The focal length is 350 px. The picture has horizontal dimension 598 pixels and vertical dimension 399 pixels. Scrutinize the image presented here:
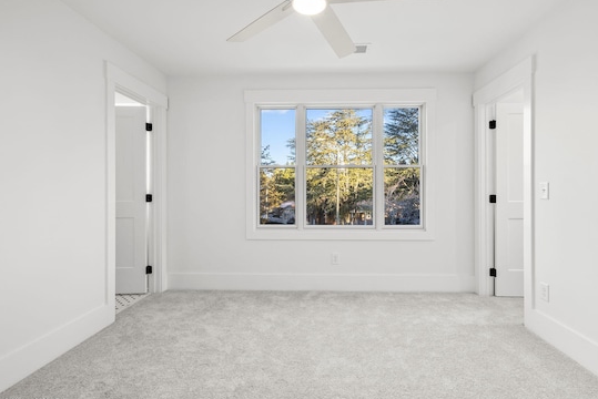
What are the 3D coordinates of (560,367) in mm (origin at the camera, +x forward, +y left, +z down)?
(2197, -1674, 1071)

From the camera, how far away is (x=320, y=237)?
4.01 meters

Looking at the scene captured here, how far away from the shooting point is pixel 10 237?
7.09 feet

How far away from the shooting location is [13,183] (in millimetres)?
2167

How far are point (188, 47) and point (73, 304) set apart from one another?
7.65 feet

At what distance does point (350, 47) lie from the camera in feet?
7.26

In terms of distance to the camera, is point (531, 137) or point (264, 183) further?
point (264, 183)

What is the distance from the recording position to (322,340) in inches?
104

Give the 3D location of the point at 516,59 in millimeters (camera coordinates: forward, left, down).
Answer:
(2920, -1888, -1218)

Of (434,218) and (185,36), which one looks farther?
(434,218)

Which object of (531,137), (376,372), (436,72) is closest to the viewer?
(376,372)

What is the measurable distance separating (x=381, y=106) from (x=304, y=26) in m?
1.57

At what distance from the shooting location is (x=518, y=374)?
2.12m

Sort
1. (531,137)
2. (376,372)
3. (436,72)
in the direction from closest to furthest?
(376,372), (531,137), (436,72)

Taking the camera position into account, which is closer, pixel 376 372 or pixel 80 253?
pixel 376 372

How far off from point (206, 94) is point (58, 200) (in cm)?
205

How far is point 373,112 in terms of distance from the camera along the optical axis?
4.05 metres

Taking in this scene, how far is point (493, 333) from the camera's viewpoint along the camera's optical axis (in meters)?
2.73

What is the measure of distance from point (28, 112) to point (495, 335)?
11.9 feet

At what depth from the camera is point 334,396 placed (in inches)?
76.3

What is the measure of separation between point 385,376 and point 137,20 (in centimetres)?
309

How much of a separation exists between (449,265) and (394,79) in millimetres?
2182

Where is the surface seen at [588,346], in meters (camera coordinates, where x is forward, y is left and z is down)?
(2.17, -1.83, 0.93)
